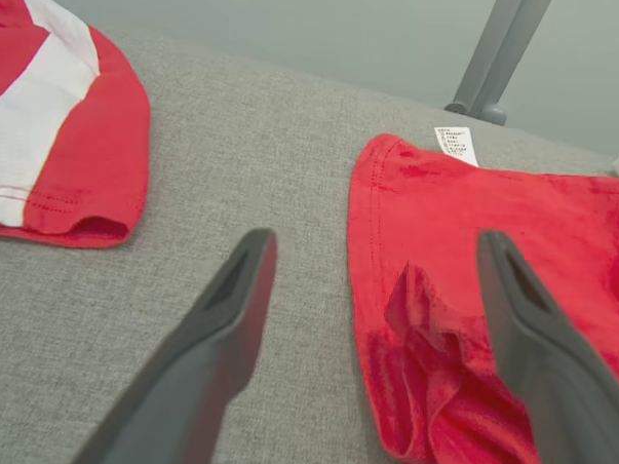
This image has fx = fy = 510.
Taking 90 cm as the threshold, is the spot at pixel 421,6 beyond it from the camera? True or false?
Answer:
false
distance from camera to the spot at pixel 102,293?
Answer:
21 cm
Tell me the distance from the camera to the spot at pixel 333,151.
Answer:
31 cm
